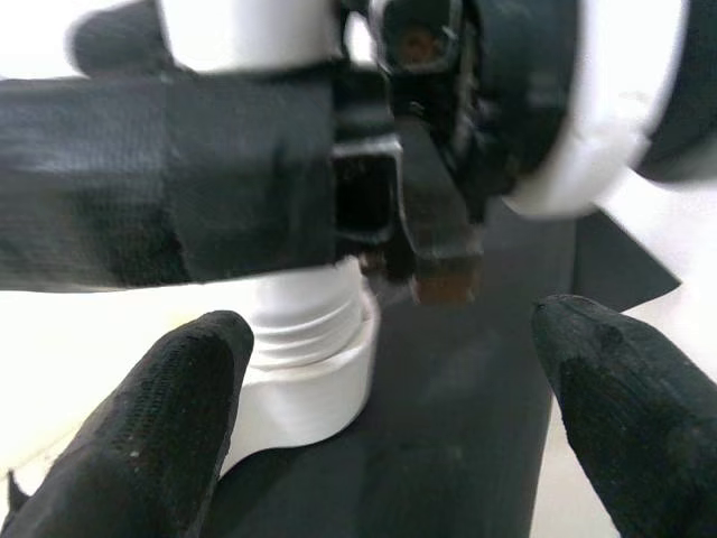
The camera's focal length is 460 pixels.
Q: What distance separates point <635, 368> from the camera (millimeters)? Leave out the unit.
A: 70
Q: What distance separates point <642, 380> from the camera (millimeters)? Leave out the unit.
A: 68
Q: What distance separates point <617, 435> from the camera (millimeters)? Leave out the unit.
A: 71
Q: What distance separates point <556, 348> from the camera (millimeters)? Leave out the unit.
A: 88
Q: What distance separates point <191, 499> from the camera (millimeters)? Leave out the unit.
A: 68
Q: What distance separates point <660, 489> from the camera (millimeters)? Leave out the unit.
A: 63
